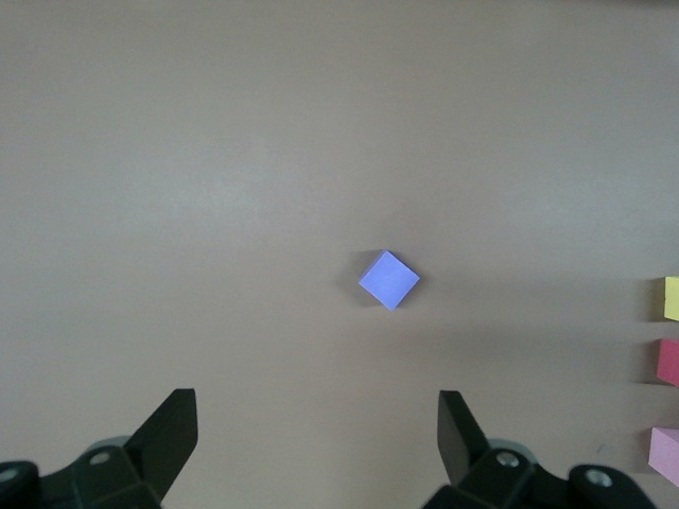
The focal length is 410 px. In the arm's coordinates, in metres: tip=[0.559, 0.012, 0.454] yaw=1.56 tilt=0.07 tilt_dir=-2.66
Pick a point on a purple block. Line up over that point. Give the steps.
Purple block: pixel (387, 278)
Going straight down, the gripper lands at: (347, 292)
Error right in the picture ≈ 0.058 m
Error up in the picture ≈ 0.025 m
Picture right, in the arm's axes = (cos(yaw), sin(yaw)) = (cos(1.56), sin(1.56)) = (0.011, 1.000)
Picture up, in the arm's axes = (-sin(yaw), cos(yaw)) = (-1.000, 0.011)
Move = error right × picture right + error up × picture up = 0.058 × (0.011, 1.000) + 0.025 × (-1.000, 0.011) = (-0.024, 0.058) m
Target = tip + move = (0.559, 0.012) + (-0.024, 0.058) = (0.535, 0.070) m
Distance to move = √((-0.024)² + 0.058²) = 0.063 m
Lined up before the move (within 0.02 m)? 0.063 ≥ 0.02, so no
